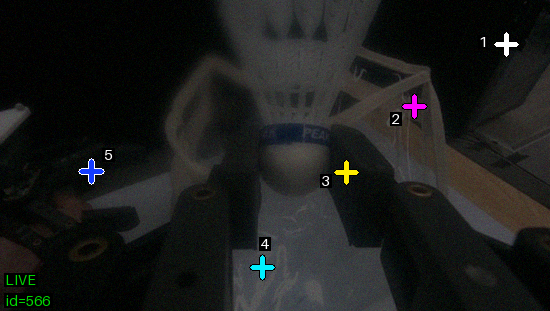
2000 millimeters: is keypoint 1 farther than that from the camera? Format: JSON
{"estimate": false}
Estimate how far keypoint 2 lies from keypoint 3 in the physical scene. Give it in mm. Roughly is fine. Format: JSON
{"estimate_mm": 277}
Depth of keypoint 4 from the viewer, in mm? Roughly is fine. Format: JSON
{"estimate_mm": 309}
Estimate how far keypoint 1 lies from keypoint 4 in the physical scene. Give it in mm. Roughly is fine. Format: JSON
{"estimate_mm": 1477}
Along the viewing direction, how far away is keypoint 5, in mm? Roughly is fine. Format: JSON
{"estimate_mm": 311}
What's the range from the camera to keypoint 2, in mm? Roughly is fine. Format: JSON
{"estimate_mm": 322}
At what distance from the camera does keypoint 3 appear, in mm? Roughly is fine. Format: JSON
{"estimate_mm": 89}
